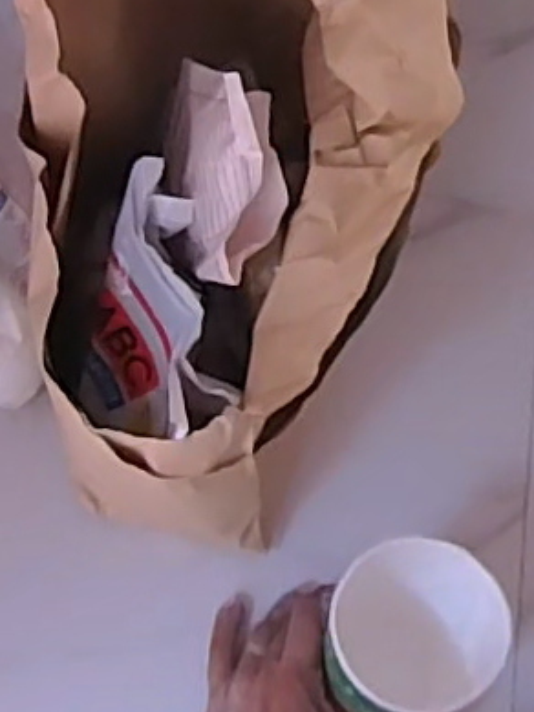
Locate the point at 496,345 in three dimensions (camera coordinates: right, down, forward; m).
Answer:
(0.180, -0.010, 0.840)

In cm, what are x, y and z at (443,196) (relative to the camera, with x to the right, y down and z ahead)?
(13.6, -12.5, 81.4)

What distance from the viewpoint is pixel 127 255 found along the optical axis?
1.764ft

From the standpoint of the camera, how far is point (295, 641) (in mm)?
583

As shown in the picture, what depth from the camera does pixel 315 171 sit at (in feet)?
1.591

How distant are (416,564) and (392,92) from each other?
244 mm

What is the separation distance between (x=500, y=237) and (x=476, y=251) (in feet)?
0.071

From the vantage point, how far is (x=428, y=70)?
0.442 meters

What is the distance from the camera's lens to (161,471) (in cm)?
53.1

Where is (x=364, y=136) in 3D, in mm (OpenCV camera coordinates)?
(45, -103, 484)

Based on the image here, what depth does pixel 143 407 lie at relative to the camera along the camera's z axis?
0.560 metres

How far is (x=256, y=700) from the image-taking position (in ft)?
1.896

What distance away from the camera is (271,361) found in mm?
518

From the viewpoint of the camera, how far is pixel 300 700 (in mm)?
571
